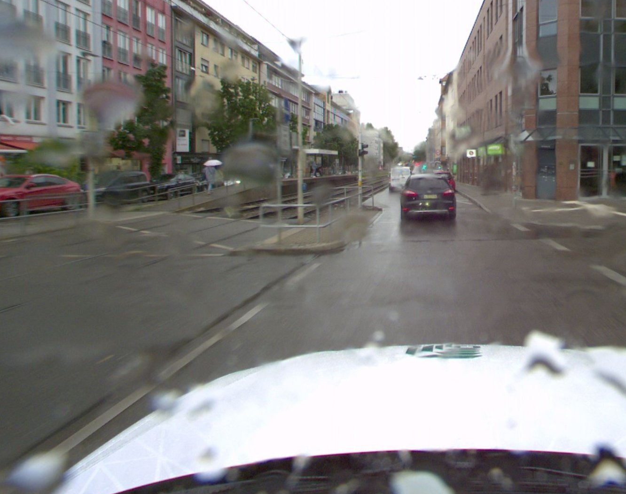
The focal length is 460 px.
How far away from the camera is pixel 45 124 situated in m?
30.6

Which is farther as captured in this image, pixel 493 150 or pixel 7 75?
pixel 7 75

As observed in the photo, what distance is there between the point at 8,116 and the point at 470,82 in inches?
1312

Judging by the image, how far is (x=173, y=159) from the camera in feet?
146

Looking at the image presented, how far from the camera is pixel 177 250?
10730 mm

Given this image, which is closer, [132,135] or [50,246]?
[50,246]

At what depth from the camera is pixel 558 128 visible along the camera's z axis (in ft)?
56.9

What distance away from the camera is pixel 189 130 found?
1858 inches

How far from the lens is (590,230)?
10.0 metres

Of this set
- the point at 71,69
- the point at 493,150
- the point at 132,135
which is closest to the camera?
the point at 493,150

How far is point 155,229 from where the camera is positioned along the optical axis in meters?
14.4

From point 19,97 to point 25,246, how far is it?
68.1 feet

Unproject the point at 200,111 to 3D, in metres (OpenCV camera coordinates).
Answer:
(-10.64, -13.49, 48.83)

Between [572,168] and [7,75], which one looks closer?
[572,168]

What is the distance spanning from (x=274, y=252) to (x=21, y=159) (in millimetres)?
22290

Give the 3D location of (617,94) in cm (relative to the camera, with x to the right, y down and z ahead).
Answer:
(1292, -628, 1630)

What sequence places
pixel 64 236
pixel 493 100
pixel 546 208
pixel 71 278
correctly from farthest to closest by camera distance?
pixel 493 100 > pixel 546 208 > pixel 64 236 > pixel 71 278

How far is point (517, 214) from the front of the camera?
14001mm

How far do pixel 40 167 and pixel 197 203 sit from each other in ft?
27.7

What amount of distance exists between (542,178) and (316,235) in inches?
492

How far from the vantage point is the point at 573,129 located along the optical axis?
669 inches

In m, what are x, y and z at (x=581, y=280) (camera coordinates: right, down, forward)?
(3.73, 0.53, 5.83)

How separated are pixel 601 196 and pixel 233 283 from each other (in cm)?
1706
